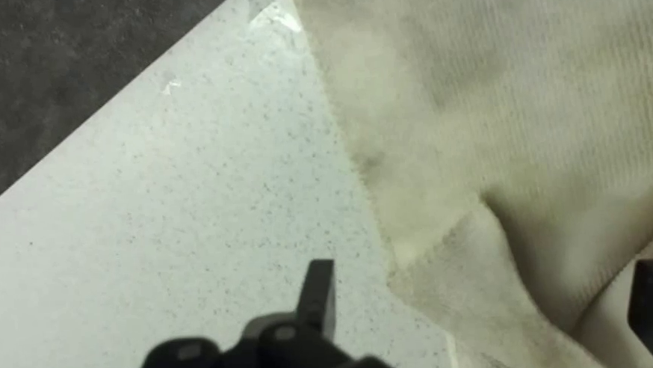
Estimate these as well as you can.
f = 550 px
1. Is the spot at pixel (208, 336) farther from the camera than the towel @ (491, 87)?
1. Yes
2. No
1.
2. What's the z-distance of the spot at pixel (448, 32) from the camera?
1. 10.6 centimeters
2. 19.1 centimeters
2.
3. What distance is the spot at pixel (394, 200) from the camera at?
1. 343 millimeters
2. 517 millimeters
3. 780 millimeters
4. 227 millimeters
4.
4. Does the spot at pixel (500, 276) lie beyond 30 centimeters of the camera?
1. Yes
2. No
2.
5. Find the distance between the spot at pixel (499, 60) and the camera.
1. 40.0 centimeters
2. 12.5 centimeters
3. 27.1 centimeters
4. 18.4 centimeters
4.
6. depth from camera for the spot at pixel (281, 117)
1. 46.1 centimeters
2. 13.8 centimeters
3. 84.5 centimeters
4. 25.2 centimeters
4.
